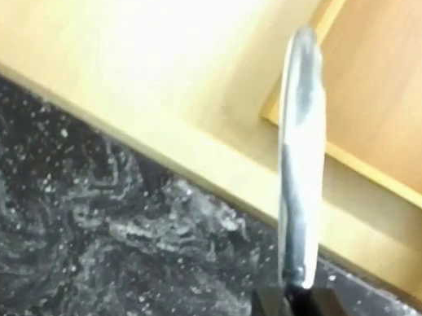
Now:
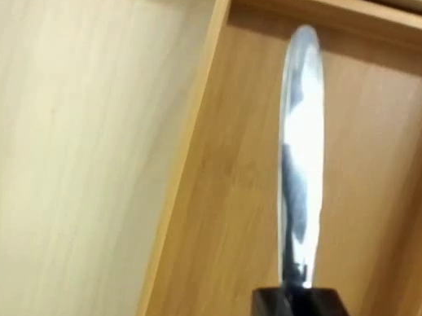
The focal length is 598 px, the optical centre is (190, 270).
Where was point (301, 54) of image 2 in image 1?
moved
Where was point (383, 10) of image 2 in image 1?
out of view
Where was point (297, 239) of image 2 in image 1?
moved
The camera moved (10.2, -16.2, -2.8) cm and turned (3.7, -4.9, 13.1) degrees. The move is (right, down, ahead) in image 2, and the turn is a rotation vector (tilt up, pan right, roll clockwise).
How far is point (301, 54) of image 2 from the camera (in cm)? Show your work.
Match in image 1: it moved, so can't triangulate
Depth: about 15.9 cm
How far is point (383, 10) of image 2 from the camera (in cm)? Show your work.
Match in image 1: out of view, so can't triangulate
Depth: about 29.4 cm
